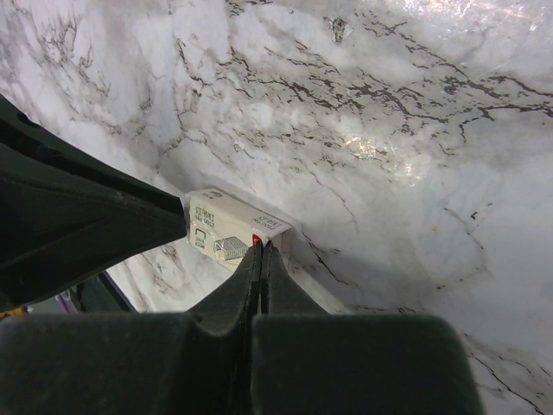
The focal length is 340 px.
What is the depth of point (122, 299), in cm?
34.7
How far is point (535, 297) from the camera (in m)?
0.094
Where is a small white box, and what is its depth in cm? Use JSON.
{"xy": [225, 225], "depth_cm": 15.7}
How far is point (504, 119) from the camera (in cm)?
8.8
